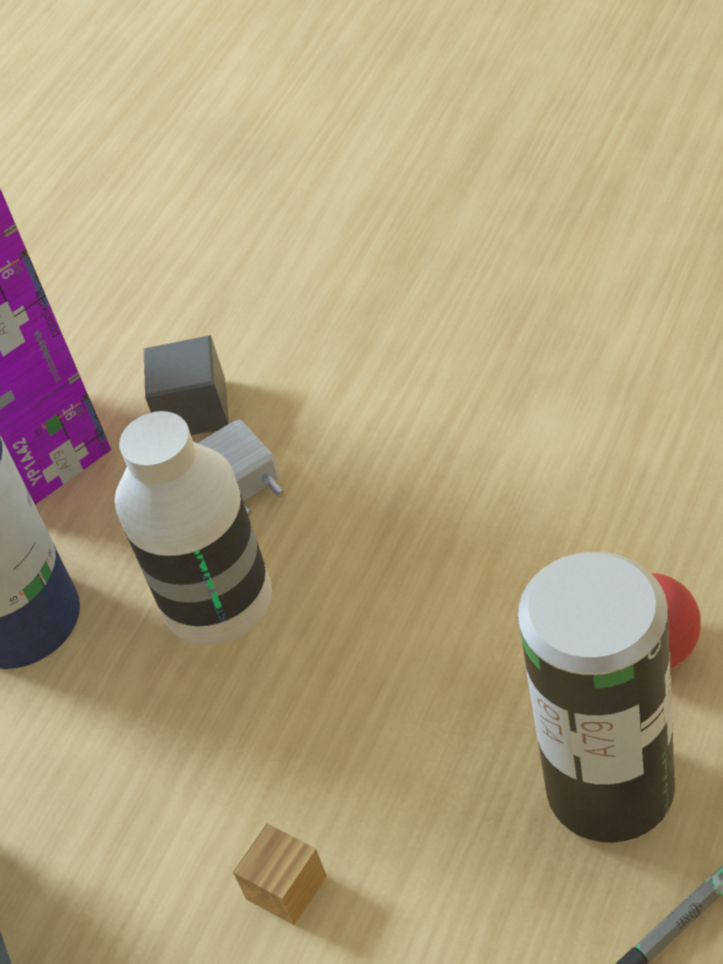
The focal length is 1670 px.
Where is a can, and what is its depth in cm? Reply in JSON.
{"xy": [601, 694], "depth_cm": 59.0}
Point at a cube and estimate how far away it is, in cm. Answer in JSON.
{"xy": [187, 383], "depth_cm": 83.8}
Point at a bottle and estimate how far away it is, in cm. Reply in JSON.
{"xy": [190, 532], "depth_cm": 71.5}
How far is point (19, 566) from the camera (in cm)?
74.3
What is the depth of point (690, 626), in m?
0.703
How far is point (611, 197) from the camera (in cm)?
92.9
